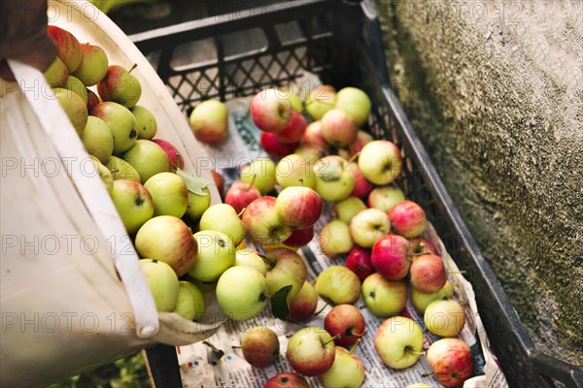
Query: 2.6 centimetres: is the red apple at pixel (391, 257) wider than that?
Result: Yep
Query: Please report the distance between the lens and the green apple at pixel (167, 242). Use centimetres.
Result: Roughly 97.8 centimetres from the viewpoint.
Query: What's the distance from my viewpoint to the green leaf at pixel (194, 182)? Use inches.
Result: It's about 43.8 inches away.
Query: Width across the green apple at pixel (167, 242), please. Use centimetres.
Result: That'd be about 6.1 centimetres.
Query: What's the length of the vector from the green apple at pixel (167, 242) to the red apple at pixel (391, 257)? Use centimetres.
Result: About 33.9 centimetres apart.
